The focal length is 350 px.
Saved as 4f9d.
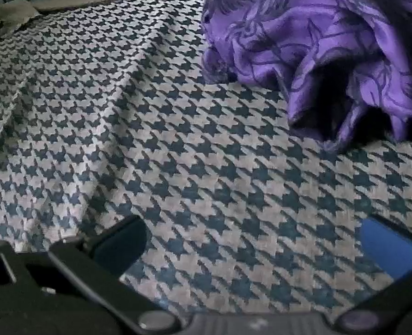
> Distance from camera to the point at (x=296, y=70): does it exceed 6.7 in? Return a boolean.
true
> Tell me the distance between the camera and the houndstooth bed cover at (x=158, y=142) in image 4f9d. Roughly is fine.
12 in or so.
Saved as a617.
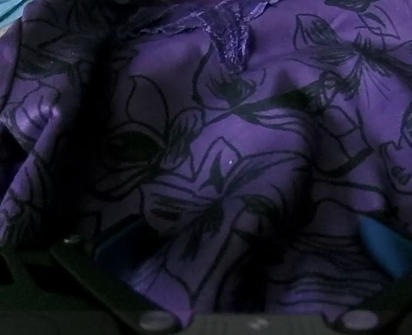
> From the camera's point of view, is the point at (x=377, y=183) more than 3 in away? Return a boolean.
true
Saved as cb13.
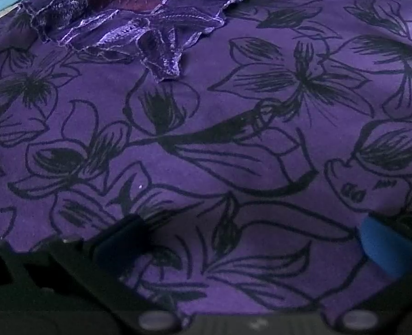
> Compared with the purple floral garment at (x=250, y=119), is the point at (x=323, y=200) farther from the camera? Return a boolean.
false
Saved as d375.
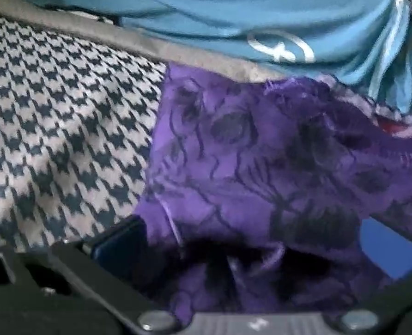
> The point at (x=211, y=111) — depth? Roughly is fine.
Somewhere near 10 in.
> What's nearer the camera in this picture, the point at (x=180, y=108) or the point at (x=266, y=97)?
The point at (x=180, y=108) is nearer.
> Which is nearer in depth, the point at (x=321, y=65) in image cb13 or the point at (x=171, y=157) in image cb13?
It's the point at (x=171, y=157) in image cb13.
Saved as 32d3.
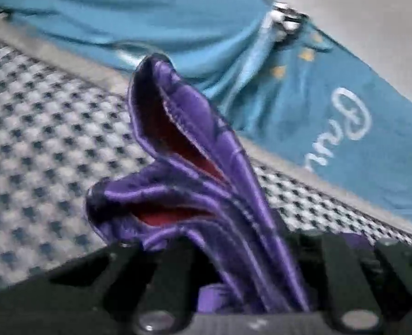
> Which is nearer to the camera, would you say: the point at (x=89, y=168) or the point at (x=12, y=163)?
The point at (x=12, y=163) is closest.
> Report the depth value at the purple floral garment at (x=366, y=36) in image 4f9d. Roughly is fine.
7 in from the camera.
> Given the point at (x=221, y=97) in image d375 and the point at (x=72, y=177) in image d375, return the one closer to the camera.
The point at (x=72, y=177) in image d375 sits closer.
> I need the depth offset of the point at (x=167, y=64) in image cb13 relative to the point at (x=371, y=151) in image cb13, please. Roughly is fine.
The gap is 3 in.
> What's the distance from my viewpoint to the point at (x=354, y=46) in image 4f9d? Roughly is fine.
Approximately 7 in.
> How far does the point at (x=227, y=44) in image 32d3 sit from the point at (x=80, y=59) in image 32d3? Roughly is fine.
It comes to 7 in.
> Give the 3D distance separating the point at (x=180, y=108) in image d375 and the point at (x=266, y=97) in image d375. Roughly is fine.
About 3 in.
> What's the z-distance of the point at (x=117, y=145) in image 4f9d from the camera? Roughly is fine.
12 in or so.
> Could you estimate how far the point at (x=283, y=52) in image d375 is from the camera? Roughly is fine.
The camera is 14 in from the point at (x=283, y=52) in image d375.
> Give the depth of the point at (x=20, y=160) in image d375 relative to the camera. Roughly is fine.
About 9 in from the camera.
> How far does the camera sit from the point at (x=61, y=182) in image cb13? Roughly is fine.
7 in.
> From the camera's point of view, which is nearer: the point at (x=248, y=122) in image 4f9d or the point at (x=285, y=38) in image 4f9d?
That would be the point at (x=285, y=38) in image 4f9d.
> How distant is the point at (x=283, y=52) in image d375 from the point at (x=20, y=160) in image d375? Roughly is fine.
It comes to 11 in.
